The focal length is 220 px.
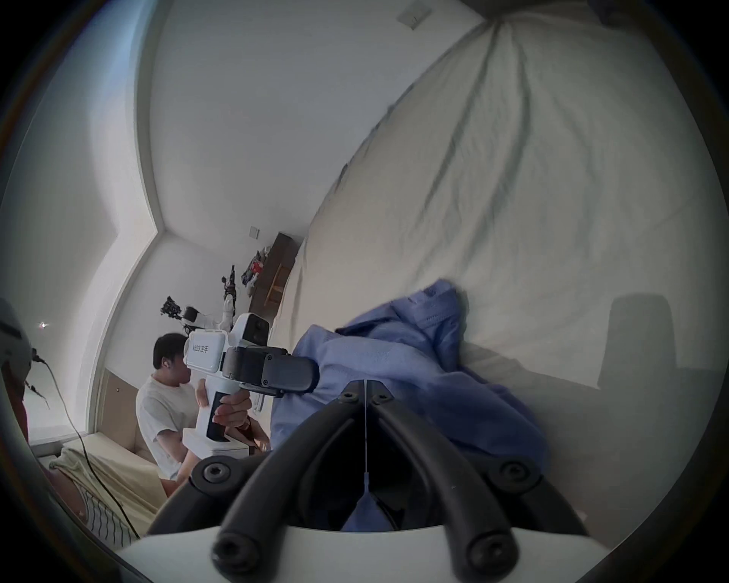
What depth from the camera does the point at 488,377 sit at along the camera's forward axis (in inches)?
4.47

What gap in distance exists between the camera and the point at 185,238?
6.947 ft

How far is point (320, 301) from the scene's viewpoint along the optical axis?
1.686 feet

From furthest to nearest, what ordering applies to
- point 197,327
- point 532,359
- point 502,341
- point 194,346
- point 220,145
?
1. point 197,327
2. point 220,145
3. point 194,346
4. point 502,341
5. point 532,359

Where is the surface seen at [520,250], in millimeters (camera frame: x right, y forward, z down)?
(108, 123, -29)

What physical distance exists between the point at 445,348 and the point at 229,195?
2093 millimetres

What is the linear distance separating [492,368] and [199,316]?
1907mm

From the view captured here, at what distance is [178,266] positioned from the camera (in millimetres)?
2008

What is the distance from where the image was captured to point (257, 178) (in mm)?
1417

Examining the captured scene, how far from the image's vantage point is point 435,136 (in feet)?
0.998

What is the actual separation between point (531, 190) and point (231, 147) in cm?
181.4

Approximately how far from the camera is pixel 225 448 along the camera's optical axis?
0.599 feet

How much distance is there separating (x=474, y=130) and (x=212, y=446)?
1.716 ft

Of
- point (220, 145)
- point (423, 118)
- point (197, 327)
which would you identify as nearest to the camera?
point (423, 118)

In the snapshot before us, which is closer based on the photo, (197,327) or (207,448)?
(207,448)

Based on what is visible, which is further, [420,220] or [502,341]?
[420,220]

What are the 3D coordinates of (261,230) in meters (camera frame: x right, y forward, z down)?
(-1.023, 1.931, -0.612)

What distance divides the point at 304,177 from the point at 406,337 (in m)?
1.582

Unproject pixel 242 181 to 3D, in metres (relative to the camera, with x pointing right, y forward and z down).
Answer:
(-1.000, 1.436, -0.901)

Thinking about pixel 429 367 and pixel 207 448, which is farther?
pixel 207 448

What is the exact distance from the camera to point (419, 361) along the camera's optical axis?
0.444ft

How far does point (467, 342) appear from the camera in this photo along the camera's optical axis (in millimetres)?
139

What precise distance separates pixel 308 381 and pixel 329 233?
2.156 ft
